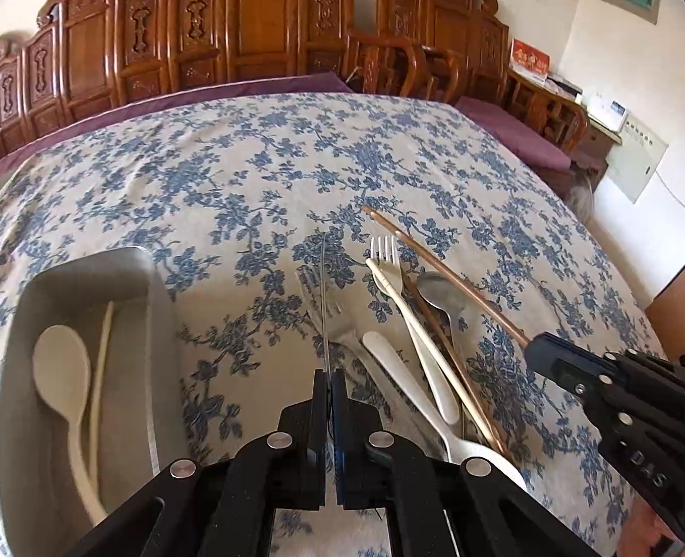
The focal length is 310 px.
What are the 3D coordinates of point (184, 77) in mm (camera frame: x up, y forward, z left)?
(777, 881, 579)

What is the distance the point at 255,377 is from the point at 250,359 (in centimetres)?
1.3

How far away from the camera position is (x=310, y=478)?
2.58 inches

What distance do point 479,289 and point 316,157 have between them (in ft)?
0.805

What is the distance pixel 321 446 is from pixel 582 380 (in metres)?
0.126

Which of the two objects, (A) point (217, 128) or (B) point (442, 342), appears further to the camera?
(A) point (217, 128)

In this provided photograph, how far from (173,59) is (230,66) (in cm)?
22.9

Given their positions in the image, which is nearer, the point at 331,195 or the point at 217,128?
the point at 331,195

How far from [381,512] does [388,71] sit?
0.961 meters

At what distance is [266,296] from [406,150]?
31.4 cm

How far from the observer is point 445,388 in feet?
0.611

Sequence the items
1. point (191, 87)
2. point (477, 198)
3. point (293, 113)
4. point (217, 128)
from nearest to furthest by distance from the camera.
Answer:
1. point (477, 198)
2. point (217, 128)
3. point (293, 113)
4. point (191, 87)

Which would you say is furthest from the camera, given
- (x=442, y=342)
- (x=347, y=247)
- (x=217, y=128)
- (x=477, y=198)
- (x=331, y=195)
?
(x=217, y=128)

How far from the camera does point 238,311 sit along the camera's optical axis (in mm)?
213

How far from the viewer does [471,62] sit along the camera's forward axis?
1.111 metres

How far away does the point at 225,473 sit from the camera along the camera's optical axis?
66 millimetres

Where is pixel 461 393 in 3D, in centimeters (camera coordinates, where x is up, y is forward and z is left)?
(-7.4, 18.4, -8.0)

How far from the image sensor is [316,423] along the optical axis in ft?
0.280

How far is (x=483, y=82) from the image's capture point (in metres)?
1.182

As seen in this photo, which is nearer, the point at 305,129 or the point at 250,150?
the point at 250,150

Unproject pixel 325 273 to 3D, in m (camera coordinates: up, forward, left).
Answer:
(0.004, 0.245, 0.013)

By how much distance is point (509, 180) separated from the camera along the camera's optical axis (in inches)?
16.31

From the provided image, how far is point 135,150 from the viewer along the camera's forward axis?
35.8cm
